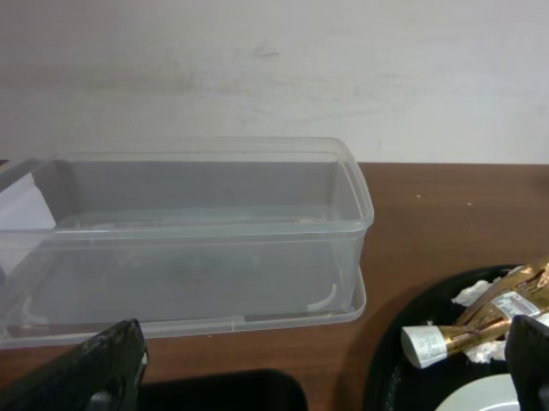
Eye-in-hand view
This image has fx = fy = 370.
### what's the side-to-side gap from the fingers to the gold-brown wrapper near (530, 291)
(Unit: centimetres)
16.5 cm right

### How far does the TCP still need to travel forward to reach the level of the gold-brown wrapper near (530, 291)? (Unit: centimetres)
about 17.0 cm

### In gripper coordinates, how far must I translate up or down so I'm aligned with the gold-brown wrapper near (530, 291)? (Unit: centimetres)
12.3 cm down

